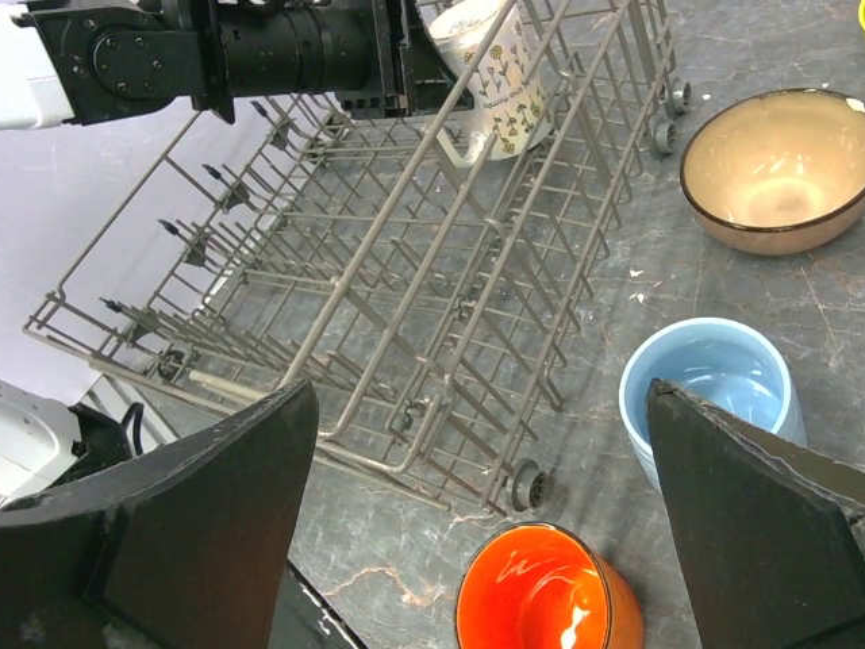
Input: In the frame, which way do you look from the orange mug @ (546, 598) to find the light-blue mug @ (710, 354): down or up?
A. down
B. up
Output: B
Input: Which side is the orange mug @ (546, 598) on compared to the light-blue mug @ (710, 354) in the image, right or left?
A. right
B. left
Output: B
